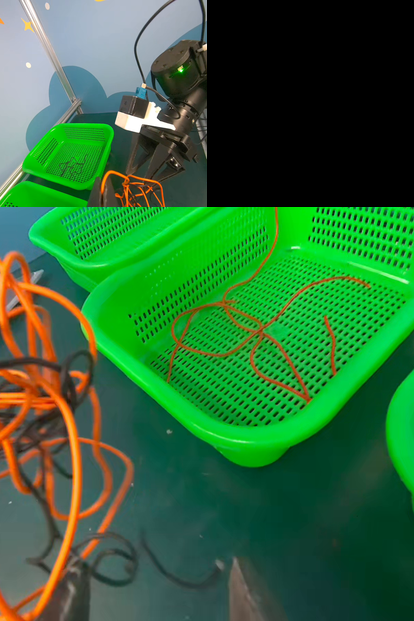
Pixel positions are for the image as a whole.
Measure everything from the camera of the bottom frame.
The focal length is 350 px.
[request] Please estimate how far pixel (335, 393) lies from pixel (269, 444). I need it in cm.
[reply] about 5.8 cm
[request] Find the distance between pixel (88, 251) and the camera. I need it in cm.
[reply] about 57.7 cm
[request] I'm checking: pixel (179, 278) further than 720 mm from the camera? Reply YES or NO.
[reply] NO
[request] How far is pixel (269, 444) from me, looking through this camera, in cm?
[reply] about 24.5 cm
